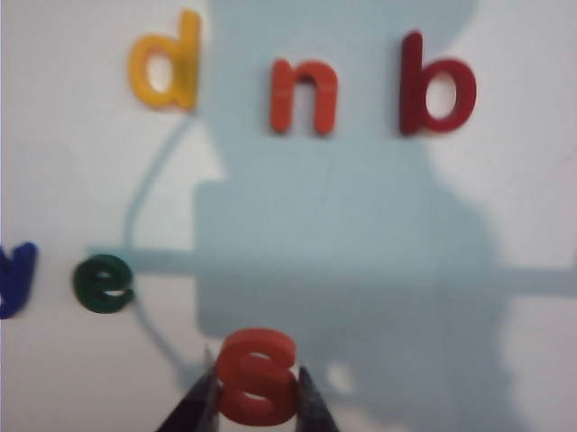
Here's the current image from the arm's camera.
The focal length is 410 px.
Say how far point (564, 178) is from point (482, 393).
(1) 8.7 cm (2) 4.0 cm (3) 5.9 cm

1

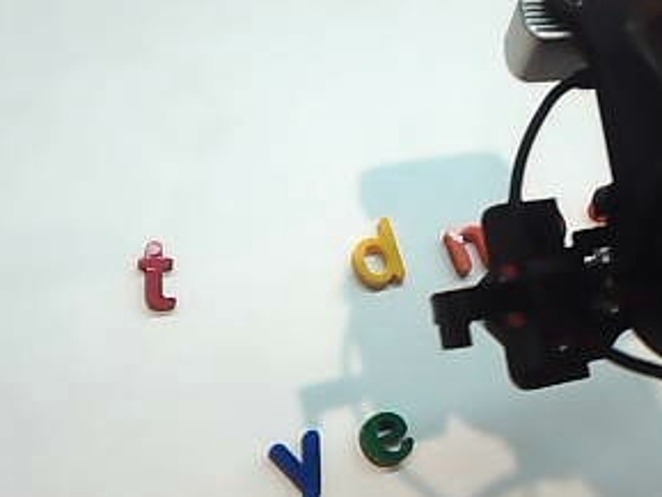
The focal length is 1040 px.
Say how far point (596, 154) is from point (466, 19).
(1) 21.9 cm (2) 10.5 cm (3) 5.0 cm

2

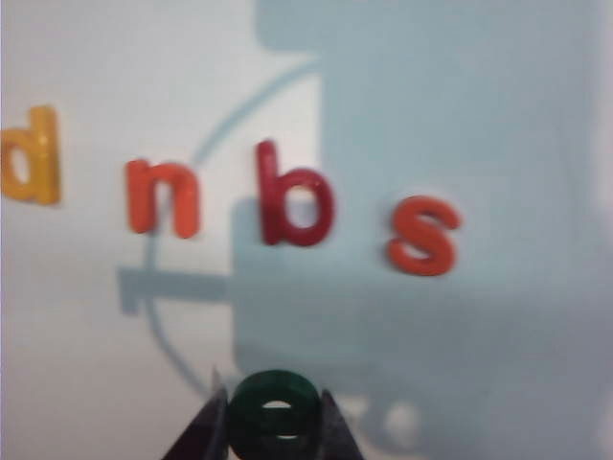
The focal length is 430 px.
Say how far point (325, 344) is from point (307, 184).
(1) 1.4 cm (2) 2.8 cm (3) 11.4 cm (4) 5.6 cm

4

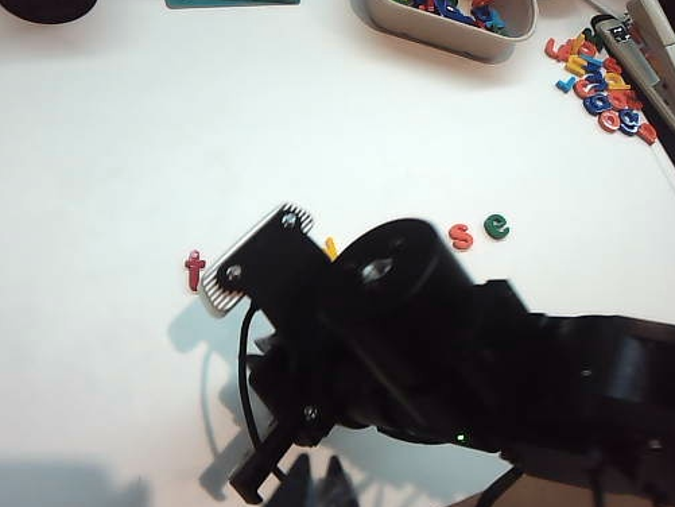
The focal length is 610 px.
Say how far point (22, 469) is from point (291, 161).
(1) 11.0 cm (2) 29.8 cm (3) 18.1 cm

2

